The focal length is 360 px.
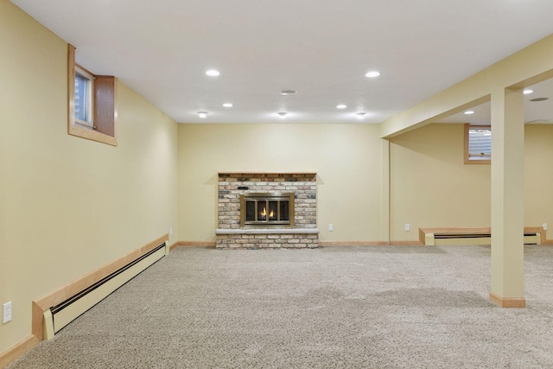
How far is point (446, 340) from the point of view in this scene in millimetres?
2744

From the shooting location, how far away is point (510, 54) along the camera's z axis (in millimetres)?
3285

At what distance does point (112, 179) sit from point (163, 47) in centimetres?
168

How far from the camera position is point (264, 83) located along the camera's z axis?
423 cm

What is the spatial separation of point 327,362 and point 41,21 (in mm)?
3150

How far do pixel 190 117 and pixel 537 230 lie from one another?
23.7 feet

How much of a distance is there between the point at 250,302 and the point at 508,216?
2.62m

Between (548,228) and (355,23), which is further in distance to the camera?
(548,228)

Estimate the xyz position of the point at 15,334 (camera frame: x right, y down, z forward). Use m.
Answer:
(-1.77, 1.02, 2.46)

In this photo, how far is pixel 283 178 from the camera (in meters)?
7.05

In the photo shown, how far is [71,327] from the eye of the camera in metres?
3.00

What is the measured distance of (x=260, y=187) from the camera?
7.01 meters

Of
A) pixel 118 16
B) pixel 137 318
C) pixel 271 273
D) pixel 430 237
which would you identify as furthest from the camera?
pixel 430 237

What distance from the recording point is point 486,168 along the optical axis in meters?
7.33

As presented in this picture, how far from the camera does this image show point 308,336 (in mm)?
2812

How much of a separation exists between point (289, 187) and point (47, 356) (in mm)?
5025

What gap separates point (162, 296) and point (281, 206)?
3524mm

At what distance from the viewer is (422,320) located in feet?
10.4

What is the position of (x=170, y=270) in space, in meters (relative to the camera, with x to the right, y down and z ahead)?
(-1.46, 1.19, 4.98)

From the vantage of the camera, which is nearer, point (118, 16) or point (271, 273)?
point (118, 16)

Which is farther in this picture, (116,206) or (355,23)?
(116,206)

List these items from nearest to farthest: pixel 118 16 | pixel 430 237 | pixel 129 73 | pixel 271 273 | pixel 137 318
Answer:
1. pixel 118 16
2. pixel 137 318
3. pixel 129 73
4. pixel 271 273
5. pixel 430 237

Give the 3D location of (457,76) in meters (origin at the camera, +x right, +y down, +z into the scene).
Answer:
(1.96, -1.17, 3.93)
